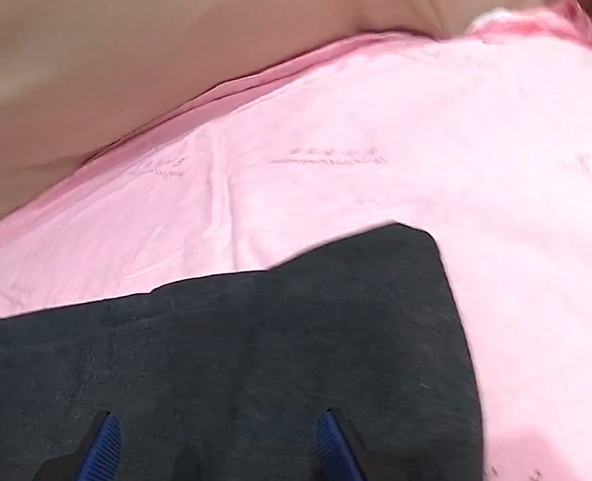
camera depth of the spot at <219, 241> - 31.1 centimetres
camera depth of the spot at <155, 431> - 16.5 centimetres
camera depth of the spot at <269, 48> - 44.1 centimetres
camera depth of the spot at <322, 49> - 46.8 centimetres
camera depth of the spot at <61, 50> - 33.9 centimetres
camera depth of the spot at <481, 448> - 12.7 centimetres
